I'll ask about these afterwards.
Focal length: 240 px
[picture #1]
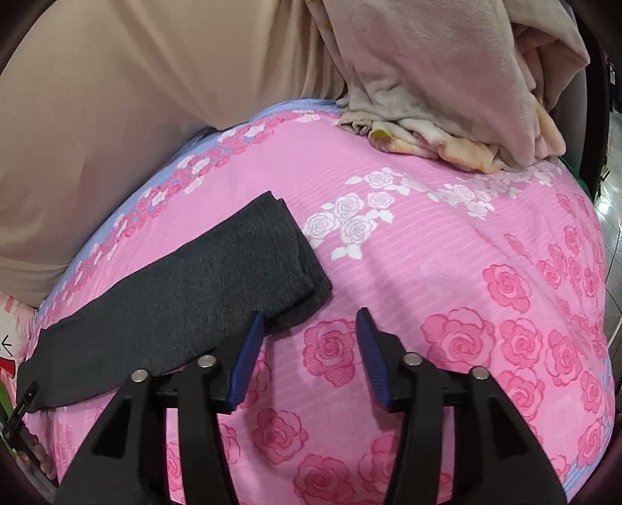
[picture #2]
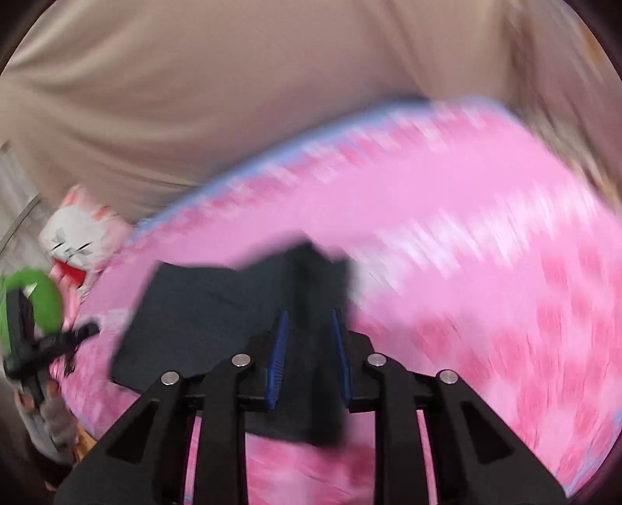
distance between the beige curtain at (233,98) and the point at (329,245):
37.0 centimetres
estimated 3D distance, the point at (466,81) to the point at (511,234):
40.2 centimetres
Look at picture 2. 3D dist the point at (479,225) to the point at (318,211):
19.5 centimetres
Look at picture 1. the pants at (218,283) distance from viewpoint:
15.0 centimetres
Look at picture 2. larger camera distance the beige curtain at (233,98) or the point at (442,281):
the beige curtain at (233,98)
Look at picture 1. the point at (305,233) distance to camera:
17.5 centimetres
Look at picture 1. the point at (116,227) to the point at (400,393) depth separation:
28.4 centimetres
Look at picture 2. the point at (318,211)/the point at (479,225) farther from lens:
the point at (318,211)
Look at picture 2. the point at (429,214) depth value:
22.7 centimetres
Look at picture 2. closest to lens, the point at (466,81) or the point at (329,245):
the point at (329,245)
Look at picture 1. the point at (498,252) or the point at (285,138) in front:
the point at (498,252)
